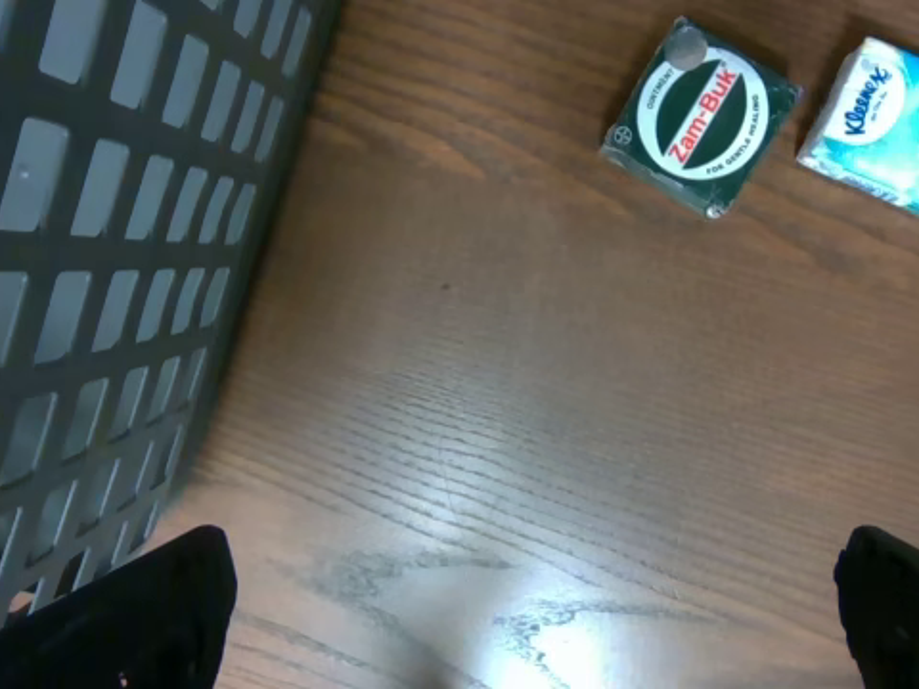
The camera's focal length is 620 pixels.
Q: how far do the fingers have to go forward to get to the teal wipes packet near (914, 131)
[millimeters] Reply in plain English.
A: The approach-axis offset between the TCP and the teal wipes packet near (914, 131) is 201 millimetres.
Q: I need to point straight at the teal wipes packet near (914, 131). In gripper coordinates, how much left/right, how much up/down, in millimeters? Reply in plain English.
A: To center the teal wipes packet near (914, 131) on the tool axis, the gripper moves 161 millimetres right and 40 millimetres up.
